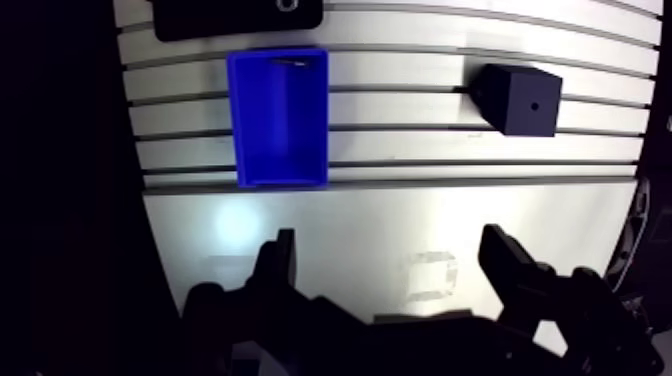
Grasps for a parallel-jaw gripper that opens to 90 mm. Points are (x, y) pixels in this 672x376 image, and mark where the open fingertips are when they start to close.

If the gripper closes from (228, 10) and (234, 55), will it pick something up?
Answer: No

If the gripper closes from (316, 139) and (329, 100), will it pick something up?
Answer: No

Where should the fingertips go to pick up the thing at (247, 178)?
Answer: [[301, 114], [344, 115]]

